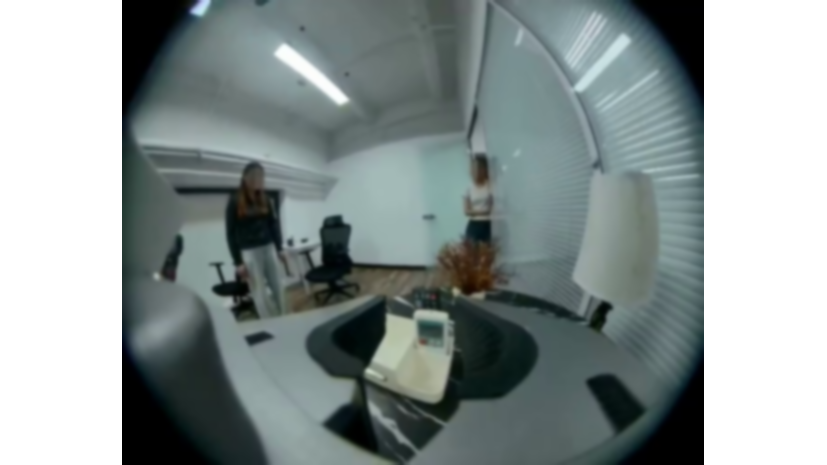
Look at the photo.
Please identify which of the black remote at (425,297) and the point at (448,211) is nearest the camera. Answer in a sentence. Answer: In the depth comparison of the black remote at (425,297) and the point at (448,211), the closer one is the black remote at (425,297).
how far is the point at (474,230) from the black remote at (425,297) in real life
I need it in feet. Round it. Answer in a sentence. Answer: In the real scene, the black remote at (425,297) and the point at (474,230) are separated by 4 ft, point to point.
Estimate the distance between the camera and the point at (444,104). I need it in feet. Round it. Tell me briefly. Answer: The point at (444,104) is at a depth of 7 ft.
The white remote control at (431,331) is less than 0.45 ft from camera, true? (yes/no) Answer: No
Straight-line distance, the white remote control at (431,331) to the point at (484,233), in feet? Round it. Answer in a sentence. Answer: The real-world distance between the white remote control at (431,331) and the point at (484,233) is approximately 4 ft.
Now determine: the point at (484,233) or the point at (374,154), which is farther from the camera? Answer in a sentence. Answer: Of the point at (484,233) and the point at (374,154), the more remote from the camera is the point at (374,154).
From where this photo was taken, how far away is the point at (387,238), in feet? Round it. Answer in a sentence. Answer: As far as I can tell, the point at (387,238) is 9 ft from the camera.
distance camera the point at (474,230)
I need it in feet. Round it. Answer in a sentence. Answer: The point at (474,230) has a depth from the camera of 5 ft.
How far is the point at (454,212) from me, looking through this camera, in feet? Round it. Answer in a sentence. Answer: The distance from the camera to the point at (454,212) is 7 ft.
